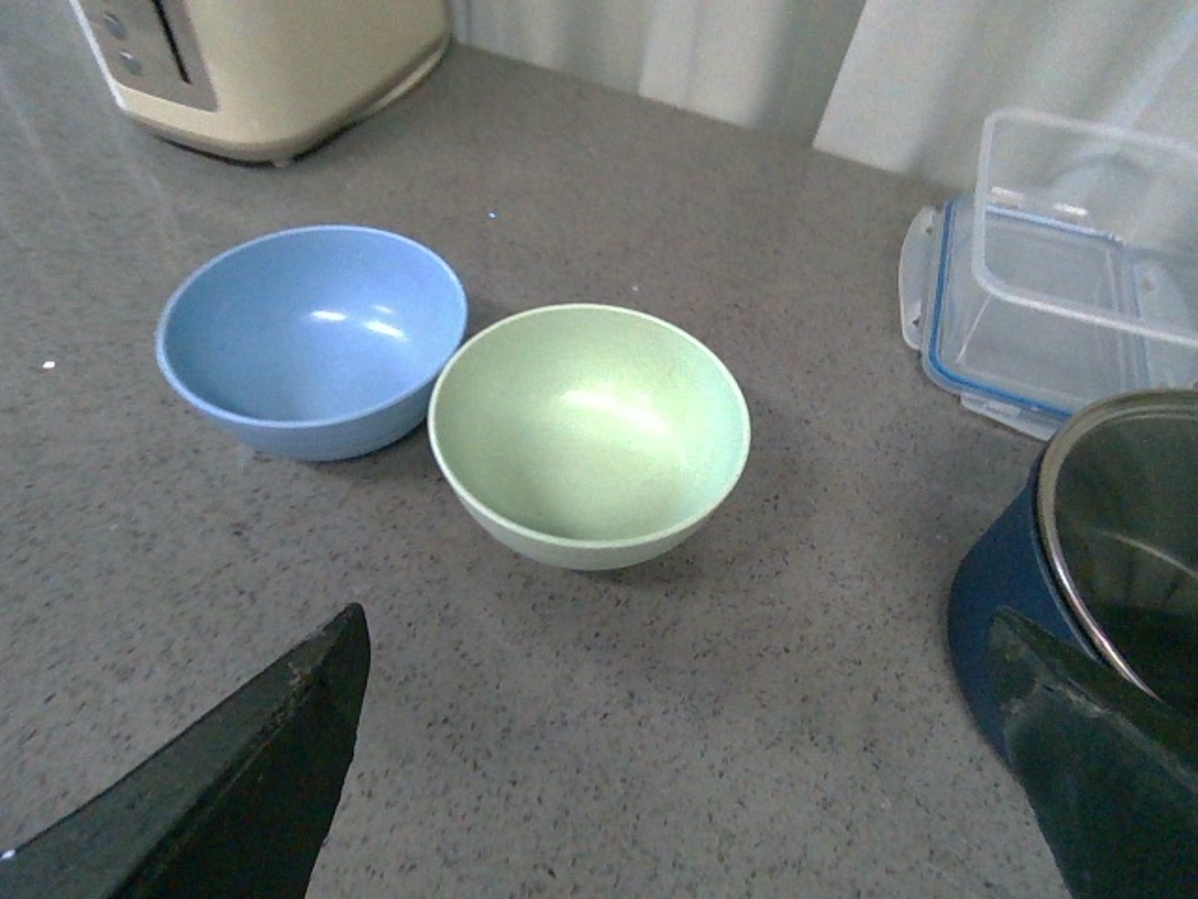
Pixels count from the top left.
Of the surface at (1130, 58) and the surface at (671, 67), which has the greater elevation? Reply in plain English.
Of the surface at (1130, 58) and the surface at (671, 67), the surface at (1130, 58) is higher.
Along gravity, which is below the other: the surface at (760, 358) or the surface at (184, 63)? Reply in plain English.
Of the surface at (760, 358) and the surface at (184, 63), the surface at (760, 358) is lower.
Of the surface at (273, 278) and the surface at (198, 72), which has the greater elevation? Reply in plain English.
The one that's higher is the surface at (198, 72).
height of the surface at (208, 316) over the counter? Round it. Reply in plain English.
The surface at (208, 316) is 2 inches above the counter.
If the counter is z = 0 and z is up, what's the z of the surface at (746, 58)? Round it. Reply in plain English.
Relative to the counter, the height of the surface at (746, 58) is 2 inches.
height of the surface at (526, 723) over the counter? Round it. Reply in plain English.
The surface at (526, 723) is 0 inches above the counter.
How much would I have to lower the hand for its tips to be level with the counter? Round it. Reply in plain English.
The fingertips are 8 inches off the counter.
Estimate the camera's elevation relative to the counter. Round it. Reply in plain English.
The camera is 11 inches above the counter.
